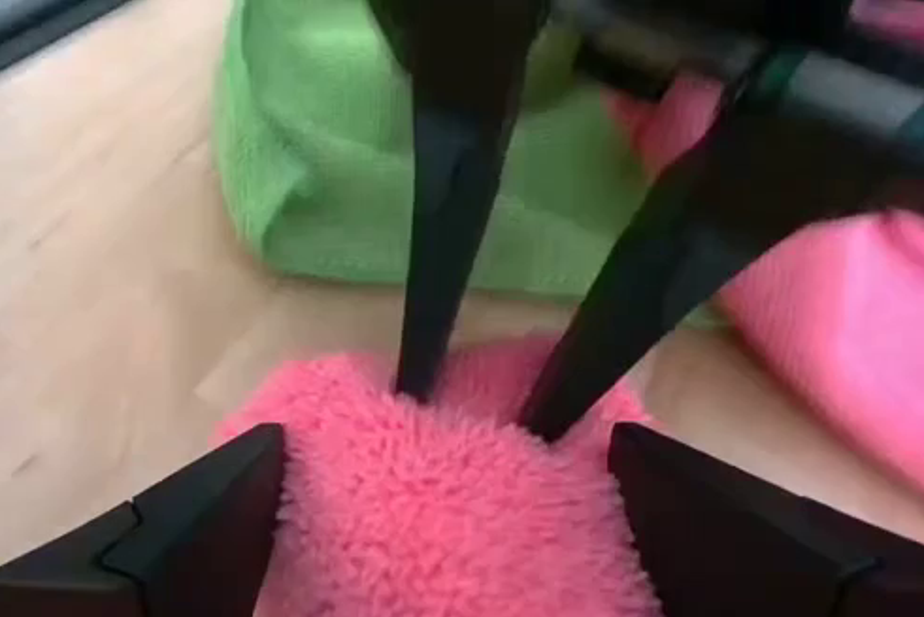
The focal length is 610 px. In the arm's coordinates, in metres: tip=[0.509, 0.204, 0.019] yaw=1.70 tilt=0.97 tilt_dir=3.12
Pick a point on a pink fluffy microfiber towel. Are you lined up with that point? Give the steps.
Pink fluffy microfiber towel: at (455, 570)
Going straight down, the gripper lands at: (458, 444)
Gap right in the picture ≈ -0.002 m
Gap up in the picture ≈ -0.022 m
Picture right, in the arm's axes = (cos(yaw), sin(yaw)) = (cos(1.70), sin(1.70)) = (-0.129, 0.992)
Picture up, in the arm's axes = (-sin(yaw), cos(yaw)) = (-0.992, -0.129)
Move = gap right * picture right + gap up * picture up = -0.002 * (-0.129, 0.992) + (-0.022) * (-0.992, -0.129) = (0.022, 0.001) m
Target = tip + move = (0.509, 0.204) + (0.022, 0.001) = (0.531, 0.205) m
Distance to move = sqrt(0.022^2 + 0.001^2) = 0.022 m
Lined up (within 0.02 m)? 0.022 >= 0.02, so no
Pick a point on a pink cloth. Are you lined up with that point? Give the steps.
Pink cloth: at (866, 308)
Going straight down, the gripper lands at: (458, 444)
Gap right in the picture ≈ 0.118 m
Gap up in the picture ≈ 0.052 m
Picture right, in the arm's axes = (cos(yaw), sin(yaw)) = (cos(1.70), sin(1.70)) = (-0.129, 0.992)
Picture up, in the arm's axes = (-sin(yaw), cos(yaw)) = (-0.992, -0.129)
Move = gap right * picture right + gap up * picture up = 0.118 * (-0.129, 0.992) + 0.052 * (-0.992, -0.129) = (-0.067, 0.110) m
Target = tip + move = (0.509, 0.204) + (-0.067, 0.110) = (0.442, 0.314) m
Distance to move = sqrt((-0.067)^2 + 0.110^2) = 0.129 m
Lined up (within 0.02 m)? 0.129 >= 0.02, so no
